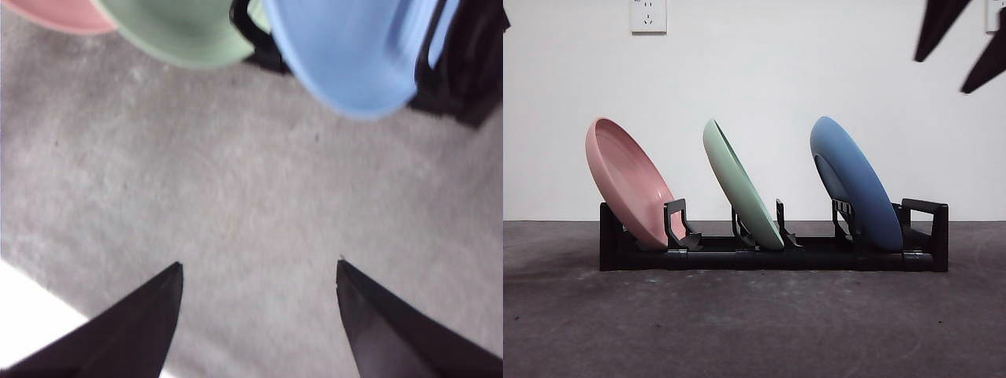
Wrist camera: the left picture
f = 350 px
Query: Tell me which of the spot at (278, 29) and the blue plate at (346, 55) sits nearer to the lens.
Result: the spot at (278, 29)
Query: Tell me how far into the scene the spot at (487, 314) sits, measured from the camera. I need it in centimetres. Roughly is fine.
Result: 26 centimetres
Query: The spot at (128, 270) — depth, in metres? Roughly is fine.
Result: 0.36 metres
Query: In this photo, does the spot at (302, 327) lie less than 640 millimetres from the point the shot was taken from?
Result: yes
